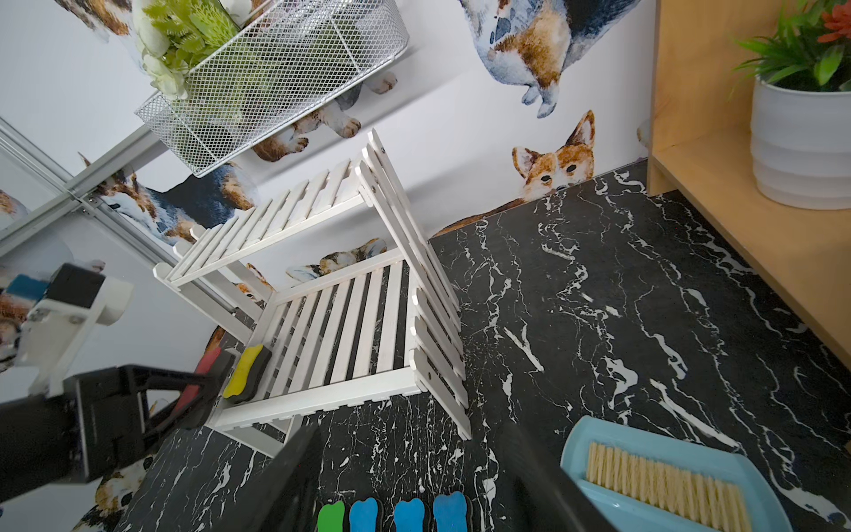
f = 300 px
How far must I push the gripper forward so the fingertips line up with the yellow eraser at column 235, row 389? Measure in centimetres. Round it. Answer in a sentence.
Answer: Along the tool axis, the yellow eraser at column 235, row 389 sits beyond the tool tip by 22 centimetres.
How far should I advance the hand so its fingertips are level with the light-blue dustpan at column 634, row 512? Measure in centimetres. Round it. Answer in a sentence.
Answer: The approach depth from the fingertips to the light-blue dustpan at column 634, row 512 is about 8 centimetres.
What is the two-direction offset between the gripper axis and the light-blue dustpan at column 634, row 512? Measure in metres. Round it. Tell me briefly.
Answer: Move the gripper 0.19 metres right and 0.20 metres down.
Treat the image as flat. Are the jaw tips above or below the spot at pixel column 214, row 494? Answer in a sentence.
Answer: In the image, the jaw tips are above the spot at pixel column 214, row 494.
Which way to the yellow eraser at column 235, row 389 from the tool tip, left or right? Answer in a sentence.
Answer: To grasp the yellow eraser at column 235, row 389, the jaws have to slide left.
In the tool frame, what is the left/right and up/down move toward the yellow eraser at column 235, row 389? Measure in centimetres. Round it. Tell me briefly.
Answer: Move the gripper 24 centimetres left and 22 centimetres down.
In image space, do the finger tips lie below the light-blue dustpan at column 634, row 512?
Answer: No.
